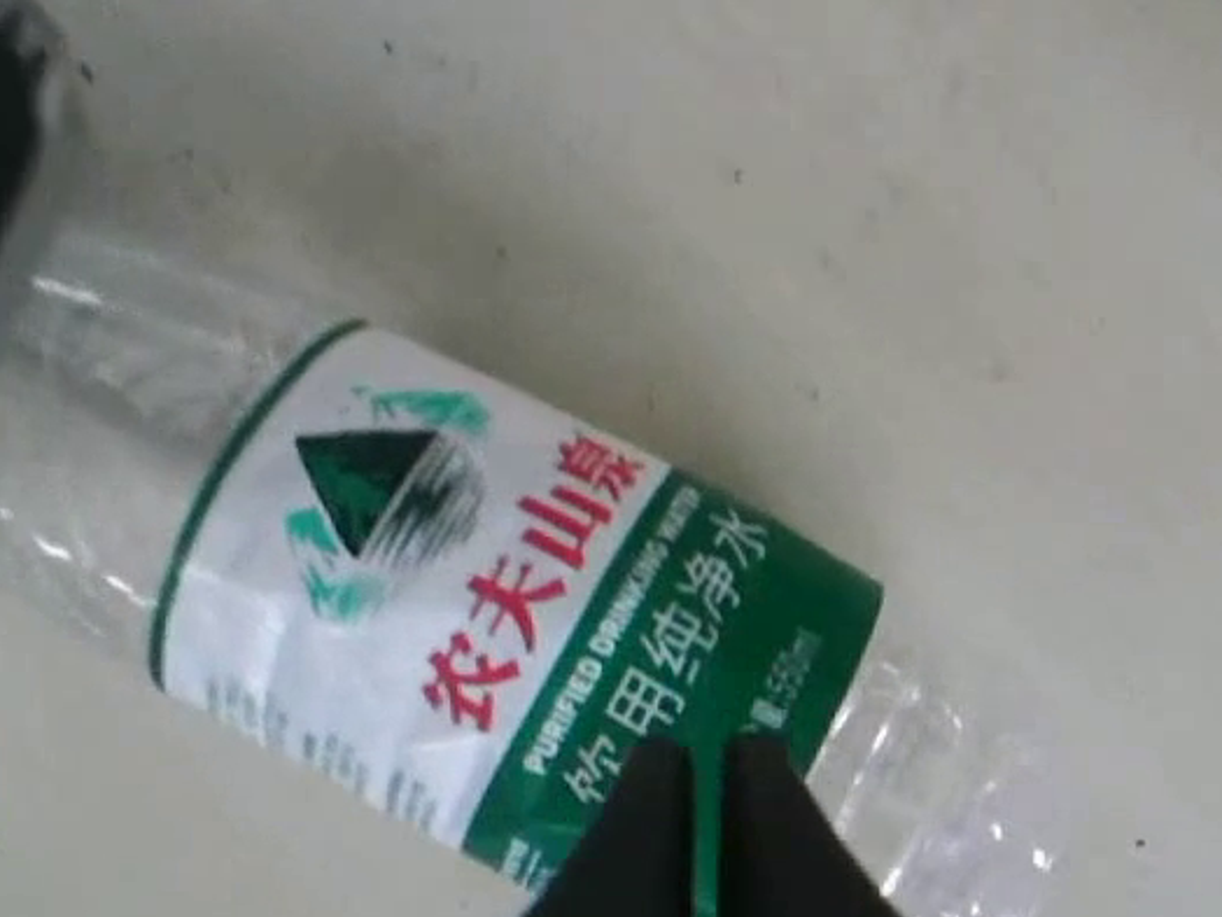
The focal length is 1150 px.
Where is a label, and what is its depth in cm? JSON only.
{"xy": [439, 589], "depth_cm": 16.7}
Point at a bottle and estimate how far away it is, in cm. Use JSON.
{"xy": [936, 834], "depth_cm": 20.9}
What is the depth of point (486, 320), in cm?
20.5
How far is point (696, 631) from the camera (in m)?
0.166
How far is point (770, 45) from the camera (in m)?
0.190
